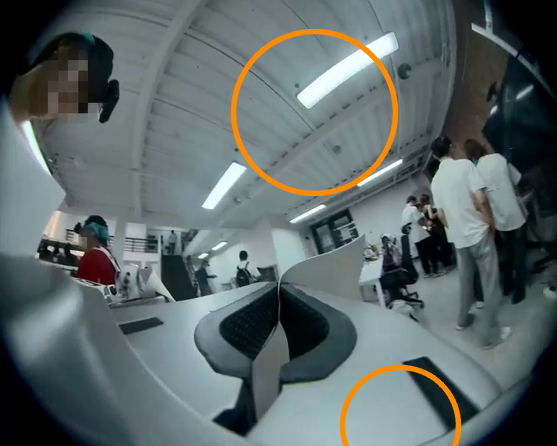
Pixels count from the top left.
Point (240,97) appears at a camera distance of 1.2 metres.
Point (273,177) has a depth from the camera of 2.4 metres.
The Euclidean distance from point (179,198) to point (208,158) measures 1.3 metres.
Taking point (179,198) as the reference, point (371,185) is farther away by 1.2 metres.
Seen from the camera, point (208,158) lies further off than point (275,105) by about 0.5 metres.
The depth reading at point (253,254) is 4.3 metres.
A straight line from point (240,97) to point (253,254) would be 4.1 metres long.
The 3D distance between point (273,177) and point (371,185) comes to 3.3 metres.
